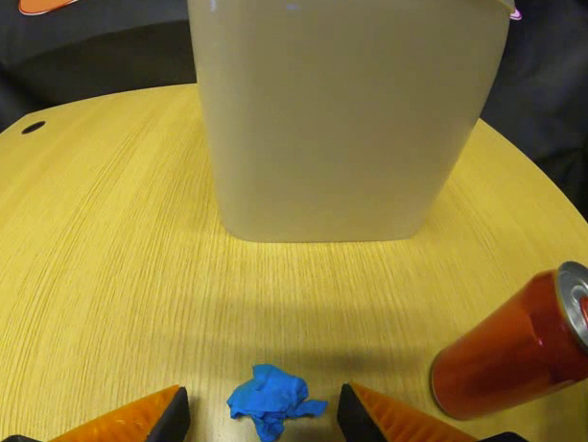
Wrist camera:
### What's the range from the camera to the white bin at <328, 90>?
It's about 14.2 cm away.

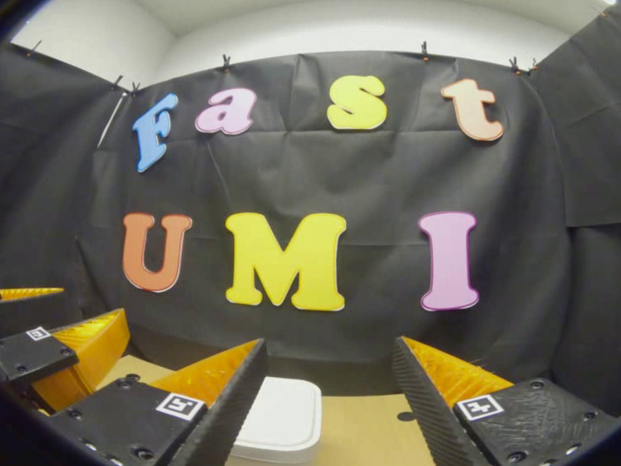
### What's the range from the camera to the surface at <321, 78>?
It's about 79.4 cm away.

